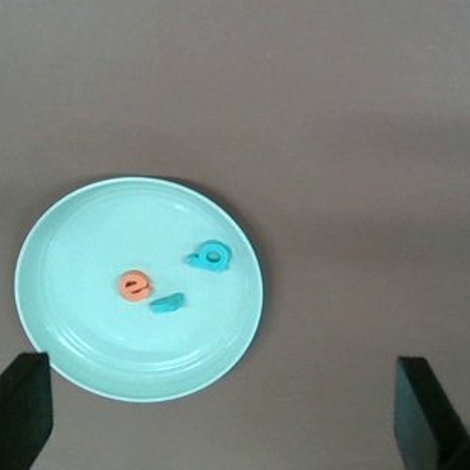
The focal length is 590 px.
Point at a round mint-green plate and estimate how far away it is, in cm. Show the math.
Position in the image: (127, 351)
Edges: (16, 289), (261, 289)
Size in the image = 261 - 16 = 245 px
True size: about 19.7 cm
Distance from the camera = focal length * true size / size in the image = 590 * 19.7 / 245 = 47.4 cm
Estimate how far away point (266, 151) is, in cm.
47.4
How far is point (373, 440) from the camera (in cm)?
53.9
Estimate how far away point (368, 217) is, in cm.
48.8
